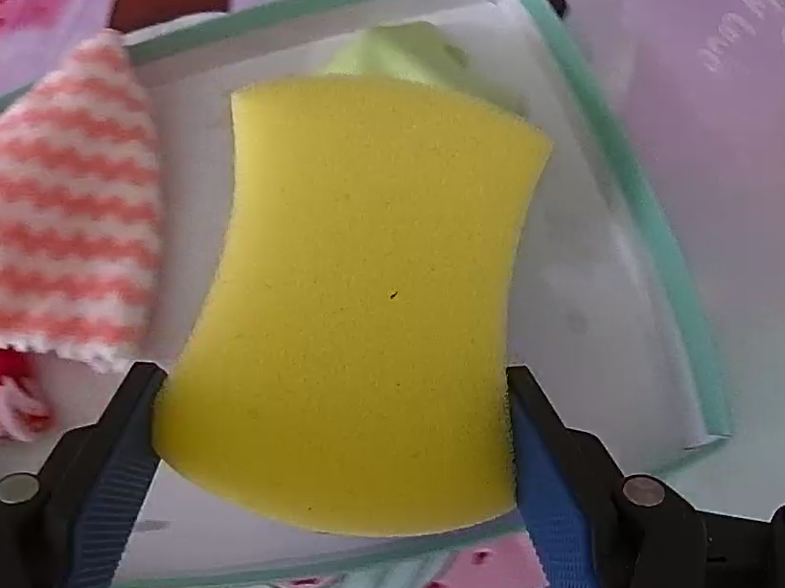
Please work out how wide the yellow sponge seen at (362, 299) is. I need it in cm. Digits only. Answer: 6.0
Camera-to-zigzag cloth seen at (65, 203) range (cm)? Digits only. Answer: 22.0
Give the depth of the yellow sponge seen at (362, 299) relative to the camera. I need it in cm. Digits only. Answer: 11.2
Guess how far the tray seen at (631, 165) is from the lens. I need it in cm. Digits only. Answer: 19.5
